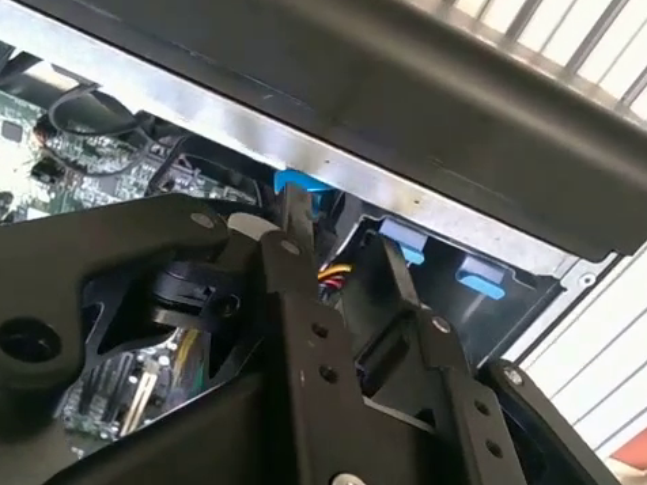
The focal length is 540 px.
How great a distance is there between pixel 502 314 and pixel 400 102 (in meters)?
0.103

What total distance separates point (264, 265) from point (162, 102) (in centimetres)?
6.0

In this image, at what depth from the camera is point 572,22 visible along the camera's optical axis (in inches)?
11.31

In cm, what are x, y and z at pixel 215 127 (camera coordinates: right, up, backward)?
(-2.9, 3.1, -14.4)

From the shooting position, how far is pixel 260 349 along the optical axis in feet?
0.302

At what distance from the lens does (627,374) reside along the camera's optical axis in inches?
16.80

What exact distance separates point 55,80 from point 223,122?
0.206 metres

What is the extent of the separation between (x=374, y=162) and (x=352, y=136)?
0.034 feet

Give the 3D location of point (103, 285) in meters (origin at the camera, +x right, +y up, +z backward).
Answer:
(-0.035, -0.007, -0.086)

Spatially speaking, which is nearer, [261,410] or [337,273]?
[261,410]

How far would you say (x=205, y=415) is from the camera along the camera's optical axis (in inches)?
2.87

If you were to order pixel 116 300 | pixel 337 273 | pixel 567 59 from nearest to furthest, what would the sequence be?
pixel 116 300, pixel 337 273, pixel 567 59

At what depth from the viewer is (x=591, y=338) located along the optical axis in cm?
40.5

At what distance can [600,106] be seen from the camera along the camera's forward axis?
0.491ft

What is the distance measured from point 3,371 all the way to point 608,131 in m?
0.152

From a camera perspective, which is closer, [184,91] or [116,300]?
[116,300]

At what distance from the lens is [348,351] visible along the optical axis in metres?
0.089

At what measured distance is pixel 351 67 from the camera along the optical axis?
0.443 ft

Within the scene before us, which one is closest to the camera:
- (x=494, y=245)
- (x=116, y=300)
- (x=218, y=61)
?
(x=116, y=300)

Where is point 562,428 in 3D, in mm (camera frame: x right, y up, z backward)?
(45, -35, -101)

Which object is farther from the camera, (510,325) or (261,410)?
(510,325)

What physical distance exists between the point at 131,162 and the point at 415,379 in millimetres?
252

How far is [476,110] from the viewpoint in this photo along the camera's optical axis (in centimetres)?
14.1
